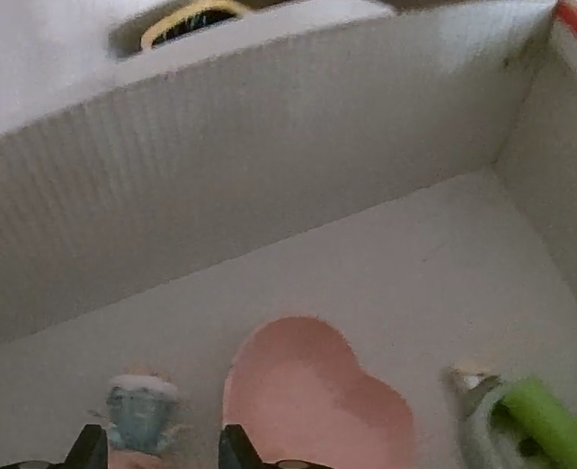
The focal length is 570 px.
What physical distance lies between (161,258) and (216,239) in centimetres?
2.4

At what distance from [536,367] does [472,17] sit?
0.146 m

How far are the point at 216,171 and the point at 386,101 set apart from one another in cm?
7.0

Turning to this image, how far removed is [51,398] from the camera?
0.207 m

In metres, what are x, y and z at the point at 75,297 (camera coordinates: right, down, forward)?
(-0.083, 0.024, 0.213)

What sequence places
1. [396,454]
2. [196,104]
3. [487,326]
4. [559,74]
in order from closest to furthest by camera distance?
[196,104] < [396,454] < [559,74] < [487,326]

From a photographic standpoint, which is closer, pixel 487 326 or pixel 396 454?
pixel 396 454

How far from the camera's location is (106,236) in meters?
0.193

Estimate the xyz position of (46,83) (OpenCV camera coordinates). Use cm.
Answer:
(-46.2, -31.0, 103.3)

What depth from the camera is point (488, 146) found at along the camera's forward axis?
0.883 ft

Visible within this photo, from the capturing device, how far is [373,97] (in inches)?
8.05

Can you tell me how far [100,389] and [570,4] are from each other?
249 mm

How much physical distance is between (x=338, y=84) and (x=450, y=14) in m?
0.050

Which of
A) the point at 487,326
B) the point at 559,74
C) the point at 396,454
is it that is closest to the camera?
the point at 396,454

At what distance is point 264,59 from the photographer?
0.168 m

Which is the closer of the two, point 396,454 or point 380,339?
point 396,454

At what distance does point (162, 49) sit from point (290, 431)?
23.5 cm

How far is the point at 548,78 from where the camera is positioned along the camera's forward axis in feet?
0.742

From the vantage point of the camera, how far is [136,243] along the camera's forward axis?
0.674 feet

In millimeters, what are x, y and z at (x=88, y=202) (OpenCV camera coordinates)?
(-64, -11, 176)

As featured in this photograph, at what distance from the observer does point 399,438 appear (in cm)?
19.3

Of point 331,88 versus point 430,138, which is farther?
point 430,138

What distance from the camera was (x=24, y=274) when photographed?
0.186 metres
